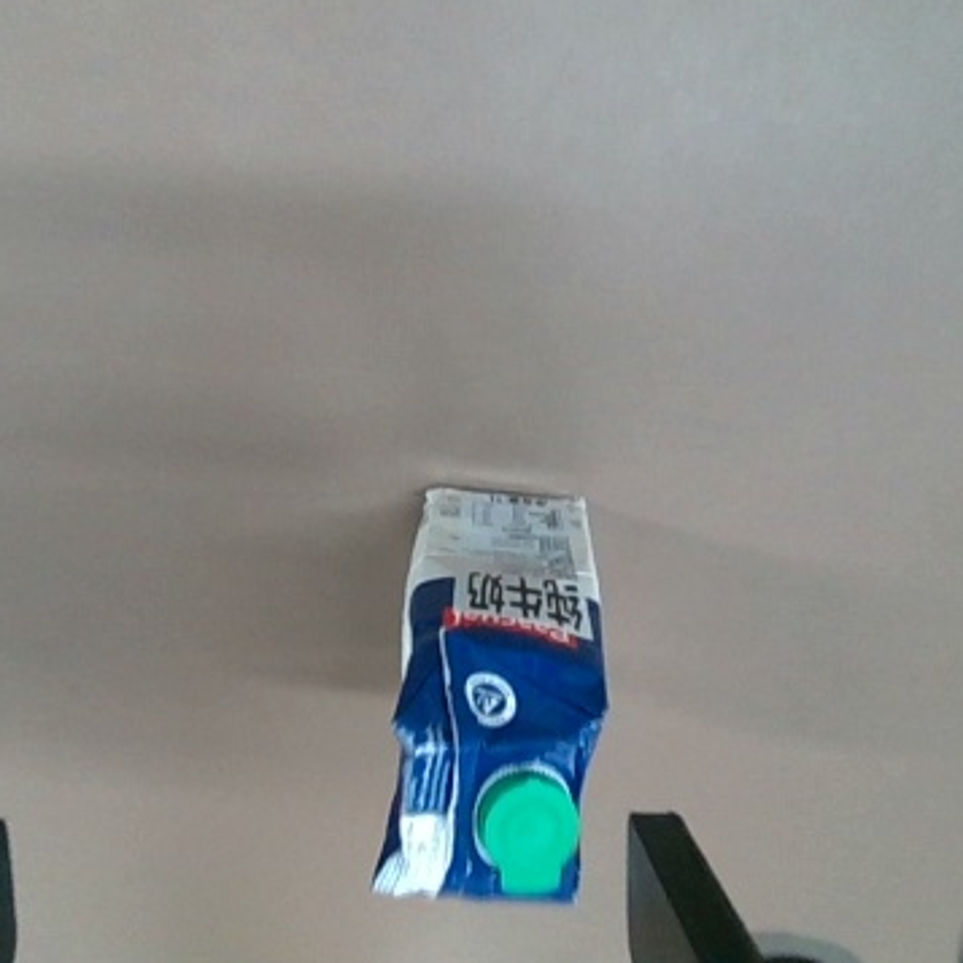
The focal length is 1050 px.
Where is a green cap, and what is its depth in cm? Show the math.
Pixel: (530, 818)
Edges: (527, 770), (527, 894)
Span in the image = 894 - 770 = 124 px
True span ≈ 3.7 cm
Distance from the camera = focal length · true span / span in the image = 1050 · 3.7 / 124 = 31.3 cm
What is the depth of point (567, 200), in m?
0.46
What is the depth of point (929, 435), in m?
0.47
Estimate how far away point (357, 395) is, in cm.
49.1
